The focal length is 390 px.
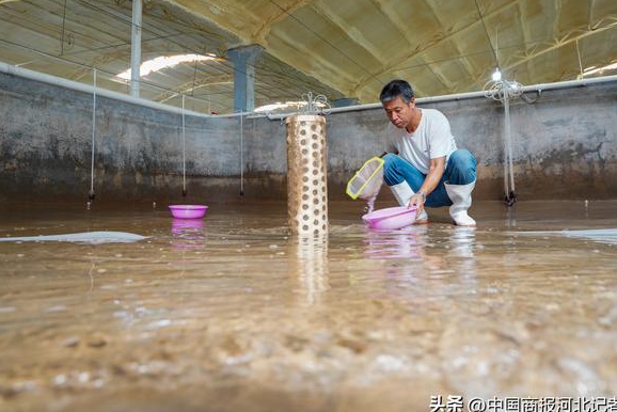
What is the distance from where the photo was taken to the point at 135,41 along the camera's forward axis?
798 cm

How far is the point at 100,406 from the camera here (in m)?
0.29

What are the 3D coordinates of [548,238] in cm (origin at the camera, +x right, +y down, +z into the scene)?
(93, 13, 150)

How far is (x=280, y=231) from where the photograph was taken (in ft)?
6.70

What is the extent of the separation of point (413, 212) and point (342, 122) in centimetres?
409

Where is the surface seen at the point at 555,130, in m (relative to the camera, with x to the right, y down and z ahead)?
(3.13, -0.95, 4.90)

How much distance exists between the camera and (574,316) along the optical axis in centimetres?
48

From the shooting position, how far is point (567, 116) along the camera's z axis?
484cm

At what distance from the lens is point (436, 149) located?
2.52m

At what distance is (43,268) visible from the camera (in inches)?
35.2

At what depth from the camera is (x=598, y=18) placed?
12.4 metres

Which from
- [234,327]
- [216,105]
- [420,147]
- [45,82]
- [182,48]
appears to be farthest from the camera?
[216,105]

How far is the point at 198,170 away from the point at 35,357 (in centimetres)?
629

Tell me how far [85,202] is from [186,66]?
991cm

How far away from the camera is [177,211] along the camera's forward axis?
2.98 m

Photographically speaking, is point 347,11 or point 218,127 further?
point 347,11

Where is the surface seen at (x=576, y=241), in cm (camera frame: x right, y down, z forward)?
(95, 13, 137)

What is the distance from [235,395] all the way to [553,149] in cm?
567

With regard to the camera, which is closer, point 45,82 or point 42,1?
point 45,82

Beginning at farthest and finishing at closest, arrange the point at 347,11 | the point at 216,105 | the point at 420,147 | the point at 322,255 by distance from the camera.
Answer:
the point at 216,105 > the point at 347,11 > the point at 420,147 > the point at 322,255

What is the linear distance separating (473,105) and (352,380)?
566cm

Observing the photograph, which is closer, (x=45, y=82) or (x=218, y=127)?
(x=45, y=82)

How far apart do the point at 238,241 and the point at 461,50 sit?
13.4m
